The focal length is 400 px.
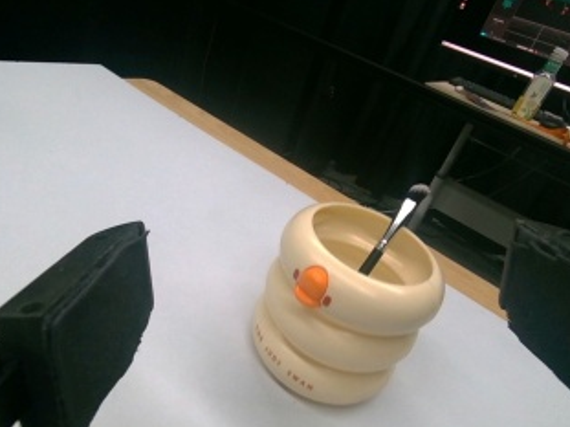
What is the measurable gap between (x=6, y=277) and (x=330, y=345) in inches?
8.19

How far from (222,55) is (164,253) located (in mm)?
1300

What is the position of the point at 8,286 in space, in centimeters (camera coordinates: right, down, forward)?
(-17.3, 4.6, 24.9)

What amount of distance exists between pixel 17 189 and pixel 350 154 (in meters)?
1.965

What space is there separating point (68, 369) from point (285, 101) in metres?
1.582

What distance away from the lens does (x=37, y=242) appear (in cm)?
28.6

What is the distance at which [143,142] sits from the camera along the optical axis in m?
0.458

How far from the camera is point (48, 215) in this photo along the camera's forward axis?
31.2 centimetres

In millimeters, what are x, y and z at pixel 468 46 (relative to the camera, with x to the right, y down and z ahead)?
(685, -623, 1468)

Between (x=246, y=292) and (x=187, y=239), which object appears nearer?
(x=246, y=292)

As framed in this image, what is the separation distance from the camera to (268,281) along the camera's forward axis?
0.250 m

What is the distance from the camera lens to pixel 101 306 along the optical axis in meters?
0.070

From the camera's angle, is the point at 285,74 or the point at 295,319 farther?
the point at 285,74

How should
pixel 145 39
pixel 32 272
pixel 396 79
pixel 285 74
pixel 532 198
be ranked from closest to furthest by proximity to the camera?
pixel 32 272 < pixel 396 79 < pixel 145 39 < pixel 285 74 < pixel 532 198

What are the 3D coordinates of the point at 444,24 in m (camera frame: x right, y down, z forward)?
(0.719, -0.850, 1.771)

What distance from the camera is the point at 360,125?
2092 mm

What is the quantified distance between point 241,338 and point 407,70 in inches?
76.59

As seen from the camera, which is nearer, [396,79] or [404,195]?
[396,79]

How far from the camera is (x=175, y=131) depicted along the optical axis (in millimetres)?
508

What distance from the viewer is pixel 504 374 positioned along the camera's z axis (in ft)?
1.076

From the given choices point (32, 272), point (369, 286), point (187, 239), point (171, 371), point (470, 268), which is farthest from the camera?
point (470, 268)

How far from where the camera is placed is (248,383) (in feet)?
0.805

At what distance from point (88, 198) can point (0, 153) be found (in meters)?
0.097
